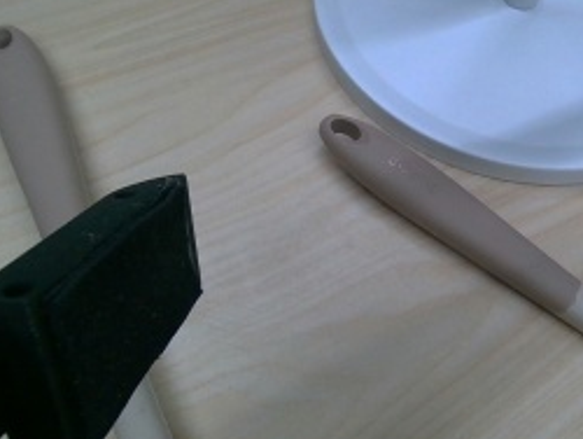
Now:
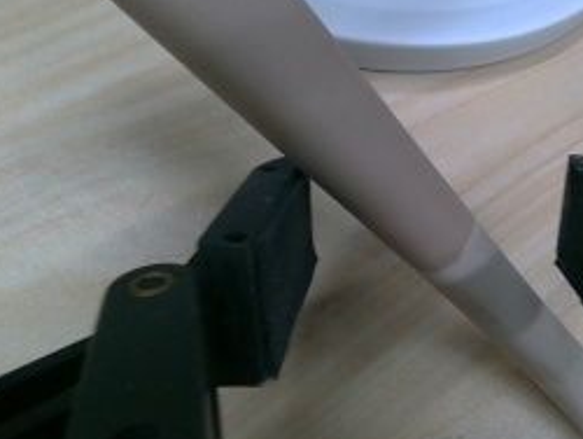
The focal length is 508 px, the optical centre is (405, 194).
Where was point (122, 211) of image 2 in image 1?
[399, 274]
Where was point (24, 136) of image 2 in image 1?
[341, 230]
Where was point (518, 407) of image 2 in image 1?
out of view
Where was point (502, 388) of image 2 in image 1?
out of view
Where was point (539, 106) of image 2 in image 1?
out of view
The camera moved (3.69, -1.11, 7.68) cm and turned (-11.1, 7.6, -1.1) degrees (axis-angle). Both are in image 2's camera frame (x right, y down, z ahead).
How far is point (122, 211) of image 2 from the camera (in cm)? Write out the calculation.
Match in image 1: (399, 274)
Lens distortion: small
With the camera's turn undone = (399, 274) rotated by (11.1, -7.6, 1.1) degrees = (331, 174)
Shift in x = 331 - 122 = 209 px
Pixels from centre = 331 - 405 = -74 px
Depth = (focal length · move right - pixels from centre · move ahead) / shift = (508 · 3.69 - (-74) · 7.68) / 209 = (1874.52 - (-568.32)) / 209 = 2442.84 / 209 = 11.7 cm
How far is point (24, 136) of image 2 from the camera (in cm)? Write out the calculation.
Match in image 1: (341, 230)
Lens distortion: small
With the camera's turn undone = (341, 230) rotated by (11.1, -7.6, 1.1) degrees = (270, 129)
Shift in x = 270 - 24 = 246 px
Pixels from centre = 270 - 405 = -135 px
Depth = (focal length · move right - pixels from centre · move ahead) / shift = (508 · 3.69 - (-135) · 7.68) / 246 = (1874.52 - (-1036.8)) / 246 = 2911.32 / 246 = 11.8 cm
